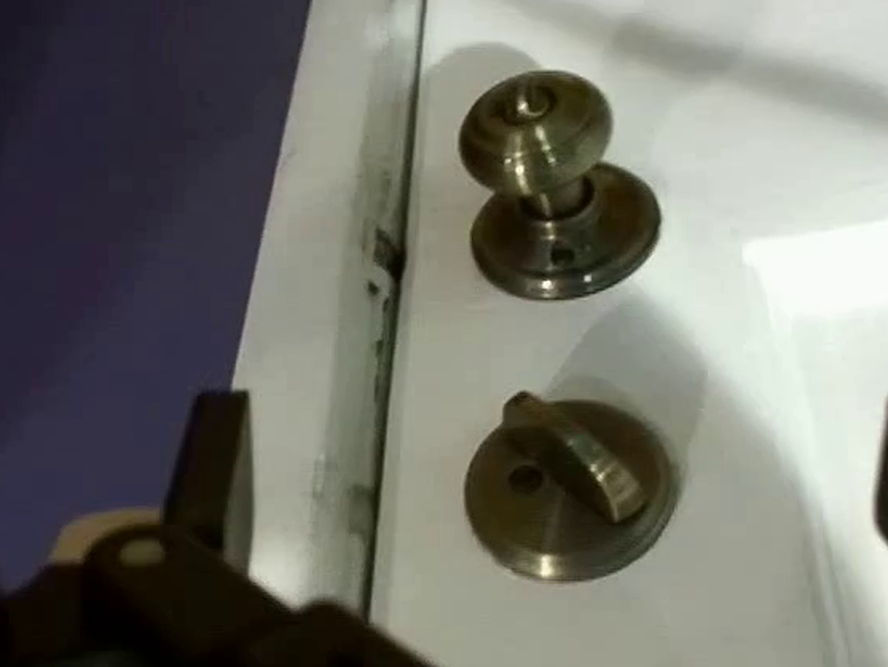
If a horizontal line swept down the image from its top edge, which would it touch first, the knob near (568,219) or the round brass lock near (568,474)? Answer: the knob
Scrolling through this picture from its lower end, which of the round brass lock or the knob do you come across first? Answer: the round brass lock
